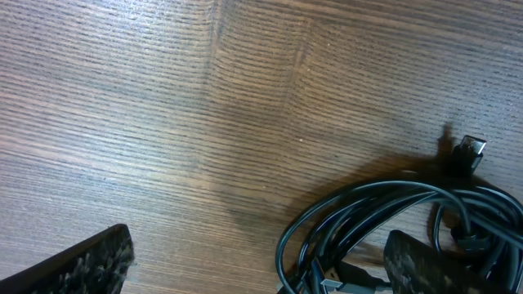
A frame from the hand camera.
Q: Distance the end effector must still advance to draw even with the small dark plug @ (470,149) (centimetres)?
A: Around 3.7 centimetres forward.
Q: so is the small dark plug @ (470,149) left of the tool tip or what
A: no
